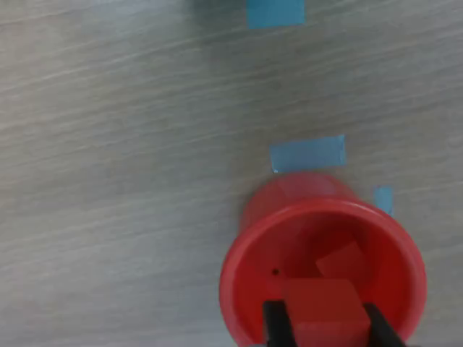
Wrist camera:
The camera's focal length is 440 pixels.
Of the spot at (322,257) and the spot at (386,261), the spot at (322,257) is lower.
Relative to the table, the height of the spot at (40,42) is 0.0 cm.
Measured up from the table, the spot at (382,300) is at 5.6 cm.
